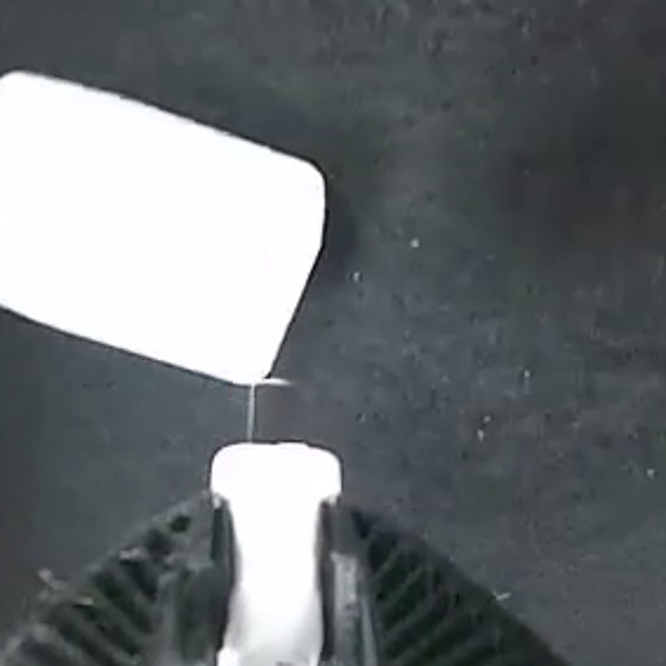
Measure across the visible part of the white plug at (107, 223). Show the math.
Physical size ~ 3.4 cm
Opposite edges: (71, 332), (146, 107)
Apparent size = sqrt((146 - 71)**2 + (332 - 107)**2) = 237 px
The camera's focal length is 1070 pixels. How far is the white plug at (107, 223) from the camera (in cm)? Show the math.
Distance = focal length * physical size / apparent size = 1070 * 3.4 / 237 = 15.4 cm
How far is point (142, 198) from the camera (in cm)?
14.5
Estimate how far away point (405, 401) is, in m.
0.189
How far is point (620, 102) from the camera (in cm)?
15.3
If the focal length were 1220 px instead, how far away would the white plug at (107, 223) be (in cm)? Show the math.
Distance = focal length * physical size / apparent size = 1220 * 3.4 / 237 = 17.5 cm
